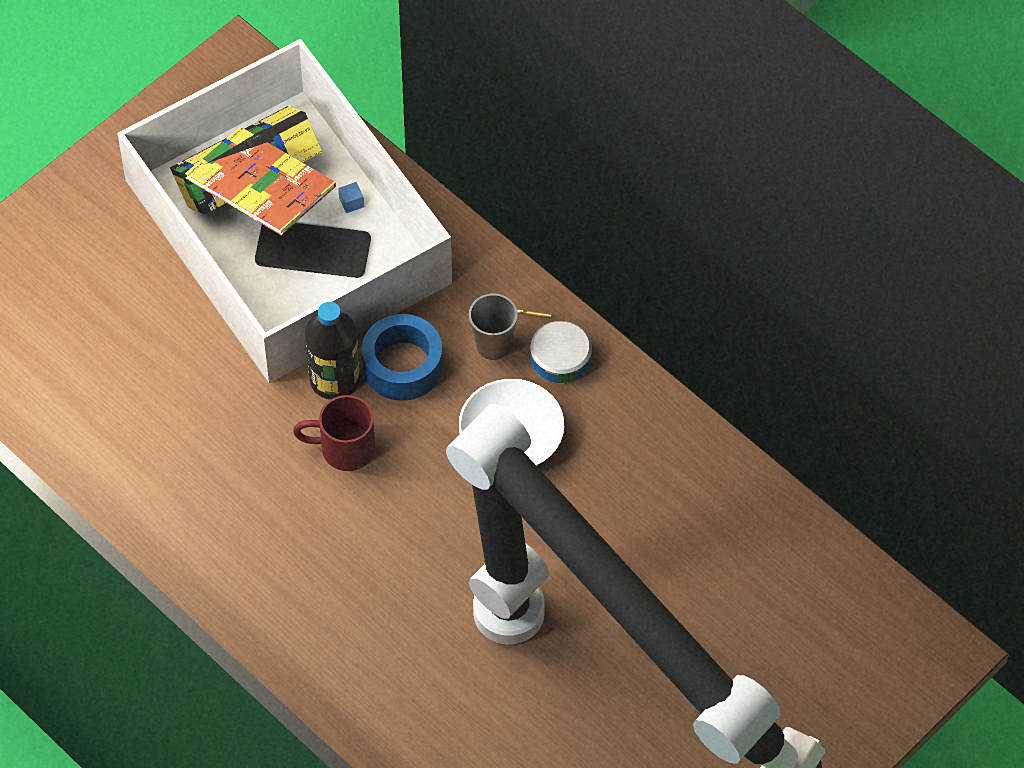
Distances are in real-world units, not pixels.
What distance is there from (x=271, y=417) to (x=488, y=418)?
1.964 feet

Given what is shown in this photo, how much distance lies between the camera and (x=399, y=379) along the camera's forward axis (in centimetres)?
466.3

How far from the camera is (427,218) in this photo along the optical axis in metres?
4.724

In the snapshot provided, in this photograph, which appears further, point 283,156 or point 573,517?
point 283,156

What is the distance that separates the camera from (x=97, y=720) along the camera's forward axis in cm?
503.7

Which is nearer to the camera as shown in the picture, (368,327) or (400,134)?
(368,327)

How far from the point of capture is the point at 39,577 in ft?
15.519

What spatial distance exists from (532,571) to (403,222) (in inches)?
25.71

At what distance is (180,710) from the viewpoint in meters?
4.629

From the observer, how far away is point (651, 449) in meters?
4.663

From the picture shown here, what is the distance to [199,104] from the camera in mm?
4830

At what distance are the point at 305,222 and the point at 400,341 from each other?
0.241 metres

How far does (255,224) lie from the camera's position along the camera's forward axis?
4843 mm

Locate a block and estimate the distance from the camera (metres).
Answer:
[351, 197], 4.833 metres

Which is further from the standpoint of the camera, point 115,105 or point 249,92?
point 115,105

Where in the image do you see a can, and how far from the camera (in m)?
(561, 352), 4.700 m

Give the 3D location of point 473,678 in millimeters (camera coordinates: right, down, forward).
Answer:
(-51, 388, 4489)

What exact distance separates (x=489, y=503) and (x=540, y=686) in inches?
13.79

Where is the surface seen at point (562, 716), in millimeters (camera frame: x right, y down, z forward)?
(66, 435, 4462)
